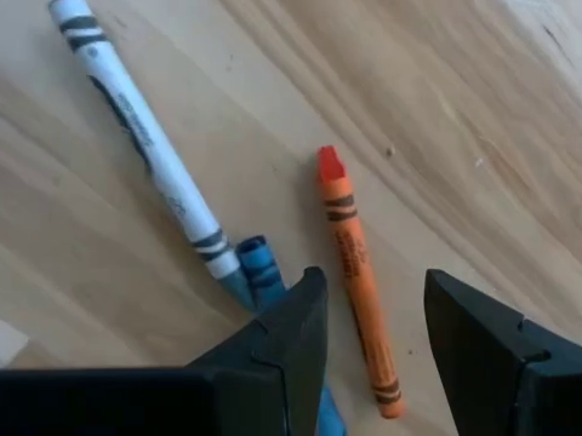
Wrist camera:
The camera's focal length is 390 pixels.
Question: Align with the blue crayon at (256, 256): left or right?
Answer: Left.

